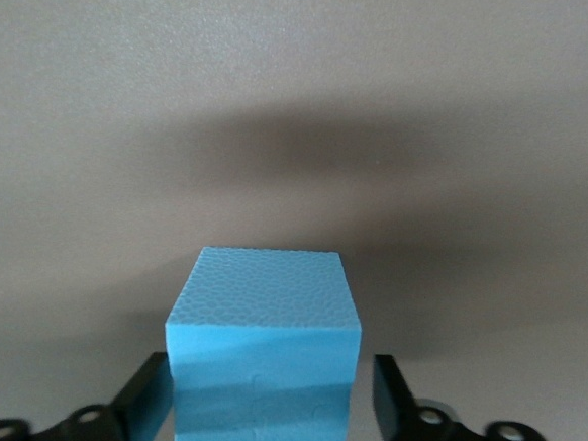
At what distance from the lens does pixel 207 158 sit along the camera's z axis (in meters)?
0.153

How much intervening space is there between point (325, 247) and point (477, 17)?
104mm

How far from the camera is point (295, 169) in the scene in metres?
0.157

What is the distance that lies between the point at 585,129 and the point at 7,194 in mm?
233

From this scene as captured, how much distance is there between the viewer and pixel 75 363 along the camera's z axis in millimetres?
184

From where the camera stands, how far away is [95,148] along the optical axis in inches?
5.90

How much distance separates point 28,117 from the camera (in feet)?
0.476

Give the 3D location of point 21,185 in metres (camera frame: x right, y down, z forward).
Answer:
(-0.107, -0.014, 0.154)

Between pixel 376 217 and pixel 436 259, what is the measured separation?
0.115 ft

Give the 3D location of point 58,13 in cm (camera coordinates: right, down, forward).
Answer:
(-8.1, -7.1, 13.3)

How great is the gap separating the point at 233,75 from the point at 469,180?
103mm

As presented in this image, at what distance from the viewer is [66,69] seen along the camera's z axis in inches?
5.50

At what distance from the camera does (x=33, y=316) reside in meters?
0.174

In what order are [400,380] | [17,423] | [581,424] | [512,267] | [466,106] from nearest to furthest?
[17,423] < [400,380] < [466,106] < [512,267] < [581,424]

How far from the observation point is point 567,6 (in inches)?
5.47

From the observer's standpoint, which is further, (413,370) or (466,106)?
(413,370)

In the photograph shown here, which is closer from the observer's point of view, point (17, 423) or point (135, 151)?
point (17, 423)

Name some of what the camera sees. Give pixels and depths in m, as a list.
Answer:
- blue block [265,284]: 0.137 m
